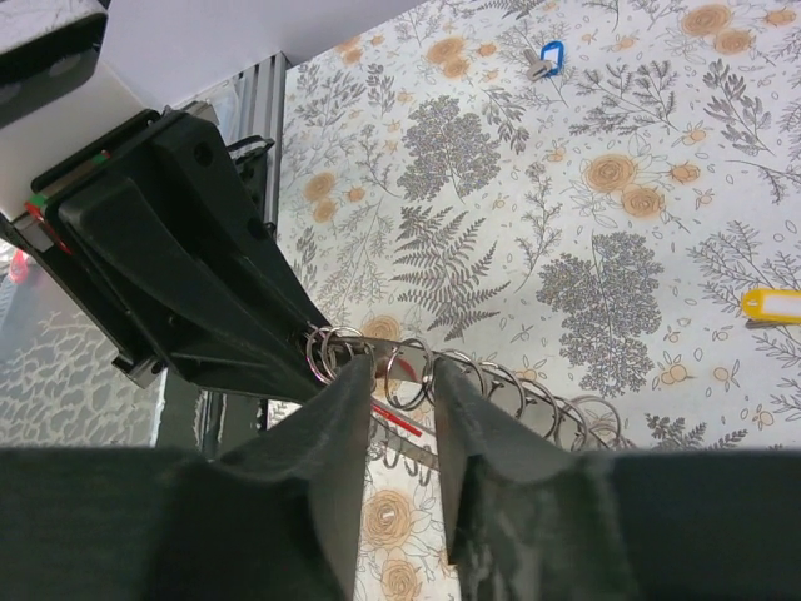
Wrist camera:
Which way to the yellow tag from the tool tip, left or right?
right

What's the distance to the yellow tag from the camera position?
31.3 centimetres

